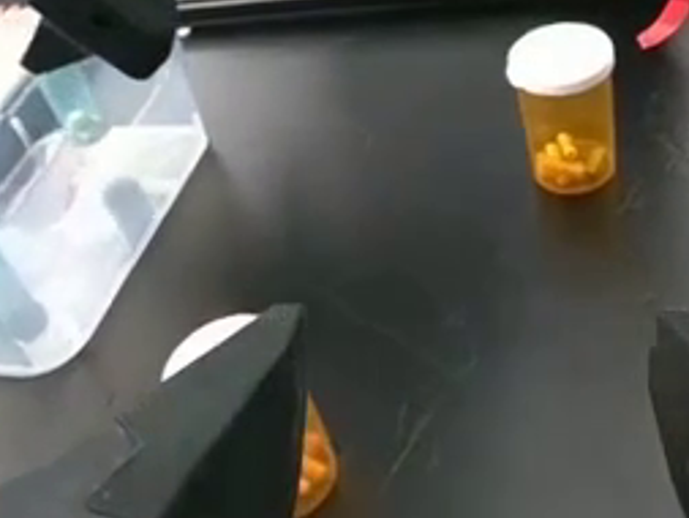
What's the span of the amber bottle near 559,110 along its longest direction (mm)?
77
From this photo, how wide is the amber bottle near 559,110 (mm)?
41
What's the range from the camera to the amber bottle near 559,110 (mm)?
376
